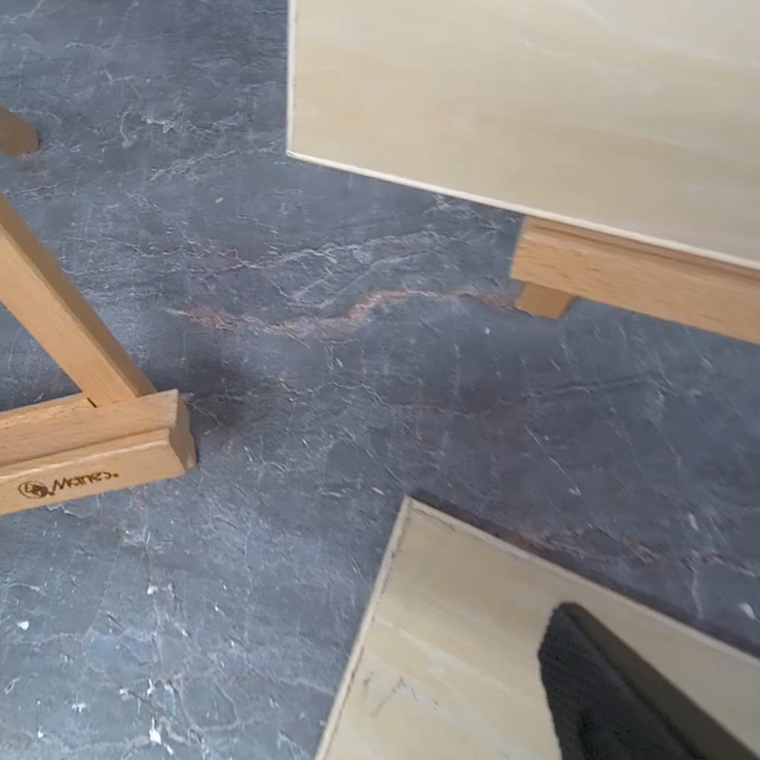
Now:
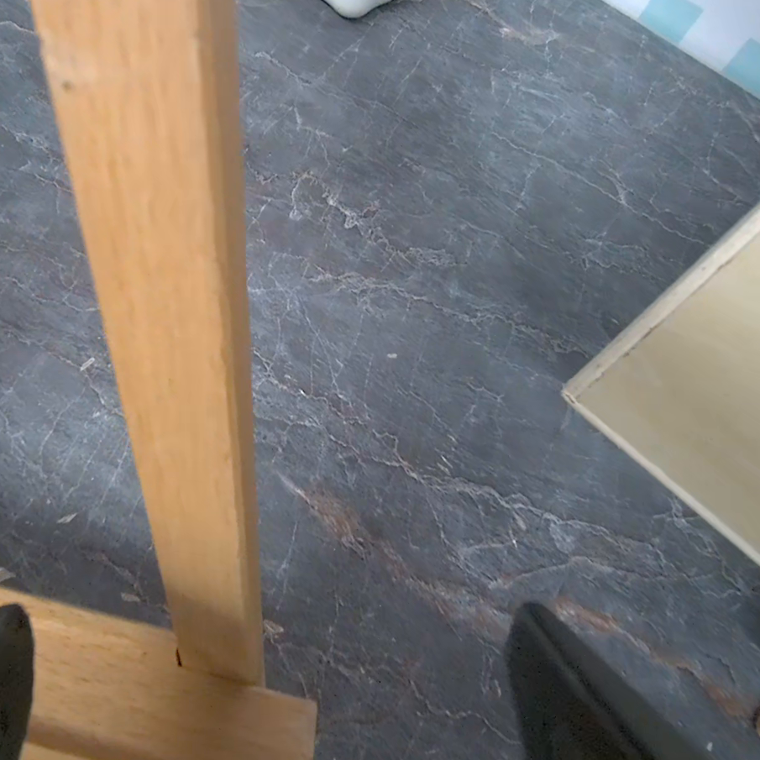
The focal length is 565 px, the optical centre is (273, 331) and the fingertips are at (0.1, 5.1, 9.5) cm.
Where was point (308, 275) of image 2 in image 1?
[147, 177]
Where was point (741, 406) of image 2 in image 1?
[358, 97]
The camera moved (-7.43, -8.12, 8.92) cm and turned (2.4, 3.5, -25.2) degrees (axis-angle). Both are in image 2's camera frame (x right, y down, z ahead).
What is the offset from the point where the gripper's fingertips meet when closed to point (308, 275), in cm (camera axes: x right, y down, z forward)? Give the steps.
Match in image 1: (147, 177)
Lens distortion: small, but non-square pixels can throw off triangulation
Depth ≈ 27.2 cm
Right of the camera ≈ 1.7 cm
Down from the camera ≈ -2.5 cm
Offset = (right, down, depth) - fingertips = (1.7, -2.5, 27.2) - (0.1, 5.1, 9.5) = (1.6, -7.6, 17.7) cm
Between the fingers? no
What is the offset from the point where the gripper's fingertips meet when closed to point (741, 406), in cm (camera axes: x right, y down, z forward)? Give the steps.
Match in image 1: (358, 97)
Lens distortion: small
Corrected for the turn = (358, 97) rotated by (-2.4, -3.5, 25.2) degrees = (407, 175)
Parallax in x = 407 - 741 = -334 px
Pixels from centre = 407 - 273 = 134 px
Depth = (focal length × move right - pixels from centre × move ahead) / parallax = (565 × (-7.43) - 134 × 8.92) / (-334) = (-4197.95 - 1195.28) / (-334) = -5393.23 / (-334) = 16.1 cm
Right of the camera ≈ 13.4 cm
Down from the camera ≈ 2.0 cm
Offset = (right, down, depth) - fingertips = (13.4, 2.0, 16.1) - (0.1, 5.1, 9.5) = (13.3, -3.1, 6.6) cm
Between the fingers? no
